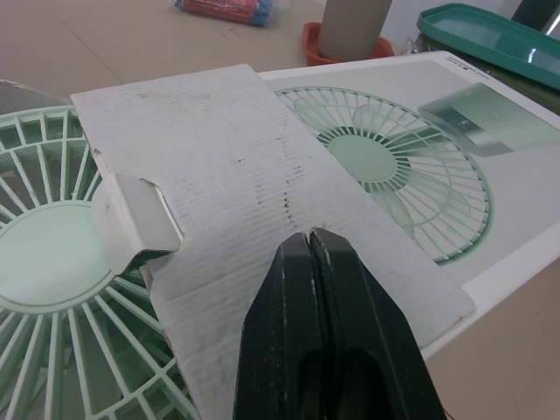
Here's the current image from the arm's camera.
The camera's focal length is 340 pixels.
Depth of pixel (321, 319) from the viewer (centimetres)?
6.5 centimetres.
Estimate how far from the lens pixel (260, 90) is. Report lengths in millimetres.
160 millimetres.
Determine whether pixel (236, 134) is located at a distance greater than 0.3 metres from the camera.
No.
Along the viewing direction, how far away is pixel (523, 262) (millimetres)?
122 millimetres.
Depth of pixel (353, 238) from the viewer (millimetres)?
114 millimetres.
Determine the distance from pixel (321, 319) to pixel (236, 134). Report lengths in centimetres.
9.1 centimetres.
